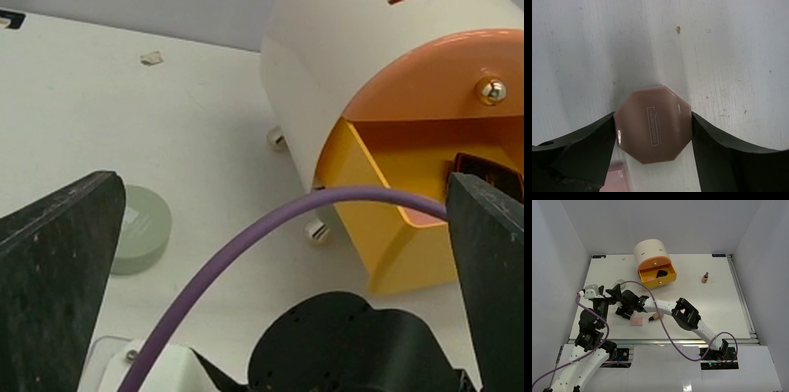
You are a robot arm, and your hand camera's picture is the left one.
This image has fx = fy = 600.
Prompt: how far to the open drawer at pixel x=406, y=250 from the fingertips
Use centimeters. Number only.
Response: 26.2

